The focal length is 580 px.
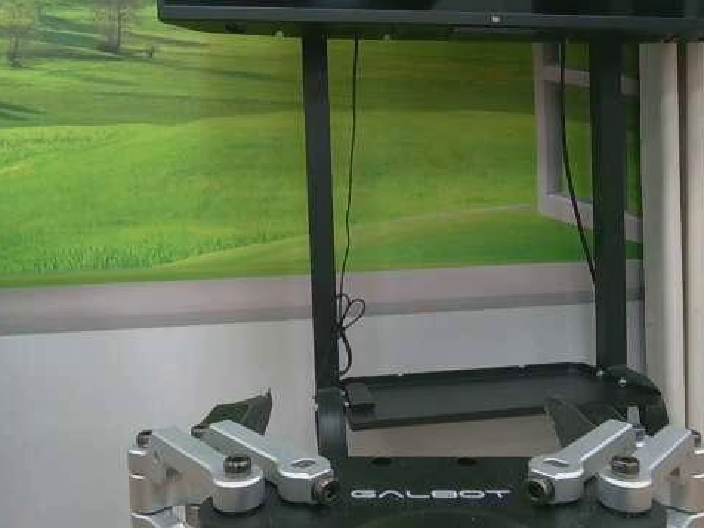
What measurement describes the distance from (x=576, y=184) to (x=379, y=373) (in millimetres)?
531

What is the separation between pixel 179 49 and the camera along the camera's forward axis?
41.98 inches

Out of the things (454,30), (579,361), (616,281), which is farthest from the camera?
(579,361)

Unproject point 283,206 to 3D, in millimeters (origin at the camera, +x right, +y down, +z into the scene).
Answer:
(-126, -107, 1087)

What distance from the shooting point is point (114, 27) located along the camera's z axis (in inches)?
41.66

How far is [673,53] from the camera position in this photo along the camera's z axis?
99.6 centimetres

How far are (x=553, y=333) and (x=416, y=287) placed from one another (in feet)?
0.96

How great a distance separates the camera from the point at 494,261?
1112mm

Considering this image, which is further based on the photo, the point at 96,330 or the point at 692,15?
the point at 96,330

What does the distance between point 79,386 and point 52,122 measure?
0.48 m

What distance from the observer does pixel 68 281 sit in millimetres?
1069

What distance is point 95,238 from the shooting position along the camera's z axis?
3.507ft

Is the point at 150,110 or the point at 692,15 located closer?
the point at 692,15

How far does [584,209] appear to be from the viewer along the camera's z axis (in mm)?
1105

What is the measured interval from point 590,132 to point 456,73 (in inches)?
11.33

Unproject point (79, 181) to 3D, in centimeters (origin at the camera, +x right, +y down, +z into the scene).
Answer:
(-48.9, -14.9, 106.4)

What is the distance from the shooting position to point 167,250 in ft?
3.53

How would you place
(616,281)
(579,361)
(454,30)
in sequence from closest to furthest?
(454,30) → (616,281) → (579,361)

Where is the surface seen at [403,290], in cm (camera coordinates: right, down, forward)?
(9.9, 5.1, 110.5)

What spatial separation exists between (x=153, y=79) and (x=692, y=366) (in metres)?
1.10

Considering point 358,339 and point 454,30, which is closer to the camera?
point 454,30

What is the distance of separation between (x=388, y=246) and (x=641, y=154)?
517mm

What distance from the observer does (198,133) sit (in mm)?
1073
